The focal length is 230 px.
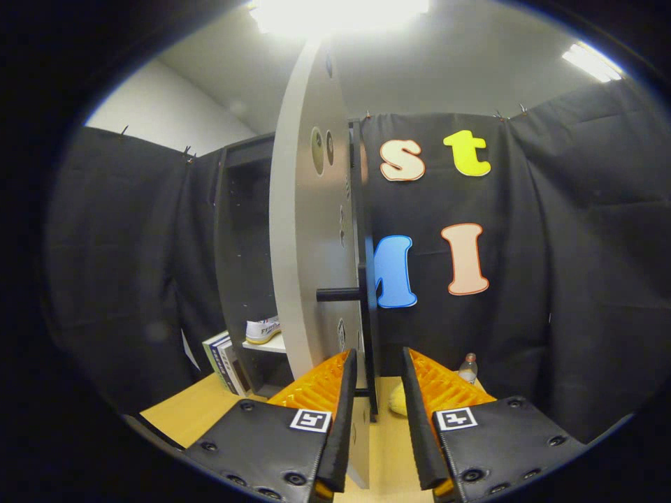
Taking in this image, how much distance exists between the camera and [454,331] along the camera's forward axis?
68.6cm

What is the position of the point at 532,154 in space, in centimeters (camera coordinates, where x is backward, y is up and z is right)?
(-54.8, 45.0, 70.8)

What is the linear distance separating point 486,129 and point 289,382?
128.5 centimetres

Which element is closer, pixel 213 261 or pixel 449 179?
pixel 449 179

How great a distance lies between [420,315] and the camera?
28.44 inches

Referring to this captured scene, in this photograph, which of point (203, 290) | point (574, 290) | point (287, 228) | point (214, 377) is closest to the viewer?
point (287, 228)

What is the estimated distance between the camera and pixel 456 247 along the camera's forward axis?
697 mm

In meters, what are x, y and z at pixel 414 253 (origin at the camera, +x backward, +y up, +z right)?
(-0.738, -0.006, 0.263)

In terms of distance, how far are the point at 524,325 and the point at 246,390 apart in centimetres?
102.6

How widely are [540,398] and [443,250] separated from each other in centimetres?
82.6

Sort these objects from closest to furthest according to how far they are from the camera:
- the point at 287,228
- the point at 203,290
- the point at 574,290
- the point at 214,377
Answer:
the point at 287,228
the point at 574,290
the point at 214,377
the point at 203,290

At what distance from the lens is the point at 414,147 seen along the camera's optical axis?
75.4cm

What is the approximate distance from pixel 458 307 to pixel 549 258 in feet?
1.29

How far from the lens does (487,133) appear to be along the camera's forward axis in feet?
2.15

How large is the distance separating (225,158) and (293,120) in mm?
544

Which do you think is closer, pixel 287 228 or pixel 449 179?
pixel 287 228

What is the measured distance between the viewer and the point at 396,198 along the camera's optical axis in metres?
0.76

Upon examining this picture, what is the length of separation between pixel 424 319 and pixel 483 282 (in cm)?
25.7

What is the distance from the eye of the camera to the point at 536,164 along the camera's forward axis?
21.37 inches

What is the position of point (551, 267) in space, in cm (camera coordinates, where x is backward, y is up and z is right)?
(-51.6, -5.6, 71.6)

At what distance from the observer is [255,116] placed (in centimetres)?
155.4

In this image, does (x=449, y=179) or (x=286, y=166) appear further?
(x=449, y=179)

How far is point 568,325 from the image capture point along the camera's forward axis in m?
0.42
